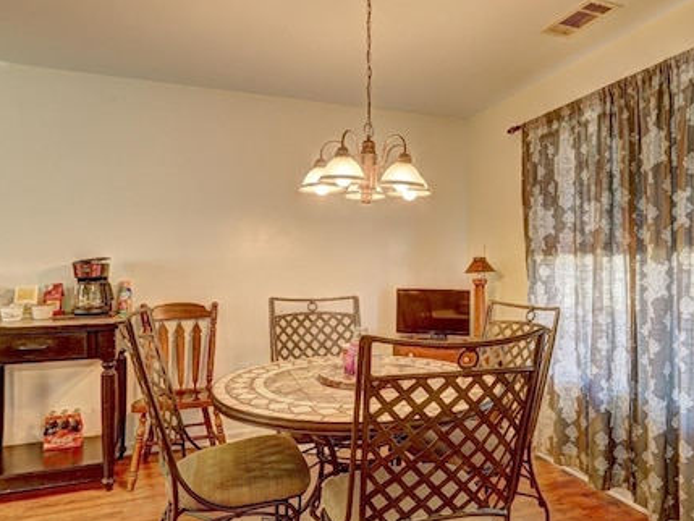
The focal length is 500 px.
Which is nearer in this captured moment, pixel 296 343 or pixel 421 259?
pixel 296 343

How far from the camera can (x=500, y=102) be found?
3774 millimetres

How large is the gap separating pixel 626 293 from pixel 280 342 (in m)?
2.02

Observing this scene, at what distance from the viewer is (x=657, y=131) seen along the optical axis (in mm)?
2286

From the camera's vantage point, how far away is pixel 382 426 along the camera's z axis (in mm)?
1373

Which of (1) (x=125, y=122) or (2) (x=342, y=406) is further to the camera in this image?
(1) (x=125, y=122)

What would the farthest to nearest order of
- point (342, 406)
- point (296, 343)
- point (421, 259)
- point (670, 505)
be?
point (421, 259) → point (296, 343) → point (670, 505) → point (342, 406)

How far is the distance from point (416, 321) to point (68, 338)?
2.21m

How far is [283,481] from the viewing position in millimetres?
1842

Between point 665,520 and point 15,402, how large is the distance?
3.71 metres

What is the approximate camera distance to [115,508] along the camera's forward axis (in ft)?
8.78

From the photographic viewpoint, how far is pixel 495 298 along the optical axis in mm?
3832

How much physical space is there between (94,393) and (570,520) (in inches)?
117

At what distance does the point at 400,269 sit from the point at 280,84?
1.66m

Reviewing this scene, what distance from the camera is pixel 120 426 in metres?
3.43

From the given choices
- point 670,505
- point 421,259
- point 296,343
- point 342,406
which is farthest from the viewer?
point 421,259

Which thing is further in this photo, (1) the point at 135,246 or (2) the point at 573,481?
(1) the point at 135,246

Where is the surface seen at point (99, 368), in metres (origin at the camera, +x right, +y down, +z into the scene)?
(-1.61, 0.71, 3.41)

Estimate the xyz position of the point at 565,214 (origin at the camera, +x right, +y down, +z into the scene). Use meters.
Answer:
(1.32, -0.28, 2.92)

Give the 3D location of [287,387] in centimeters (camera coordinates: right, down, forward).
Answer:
(-23, 51, 203)

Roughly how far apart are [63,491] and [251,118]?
2.62m

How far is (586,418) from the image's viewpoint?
8.94 ft

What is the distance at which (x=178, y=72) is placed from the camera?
3.34m
